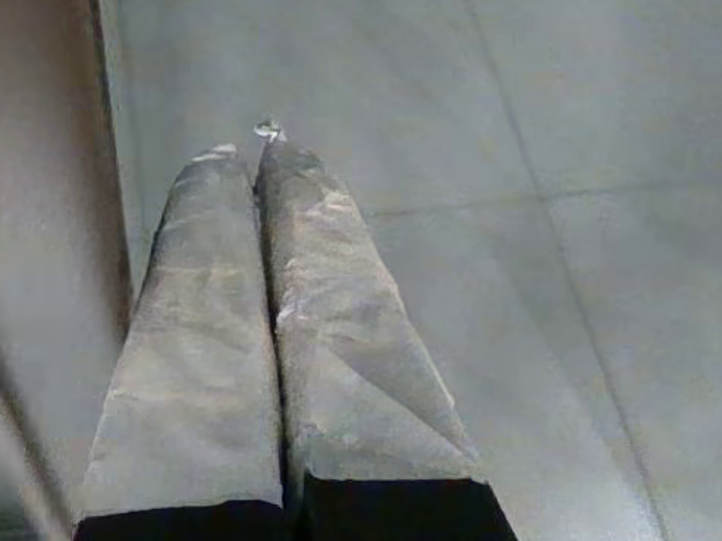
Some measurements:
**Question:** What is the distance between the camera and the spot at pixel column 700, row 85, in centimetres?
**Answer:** 160.1 centimetres

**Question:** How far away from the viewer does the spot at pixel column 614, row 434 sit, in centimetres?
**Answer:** 131.3 centimetres

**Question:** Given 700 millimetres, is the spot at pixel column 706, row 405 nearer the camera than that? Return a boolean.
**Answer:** false

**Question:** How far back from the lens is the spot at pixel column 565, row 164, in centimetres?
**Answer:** 149.5 centimetres

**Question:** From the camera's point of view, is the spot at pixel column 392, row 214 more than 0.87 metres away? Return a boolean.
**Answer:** true

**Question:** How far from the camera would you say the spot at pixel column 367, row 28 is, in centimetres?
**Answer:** 155.3 centimetres

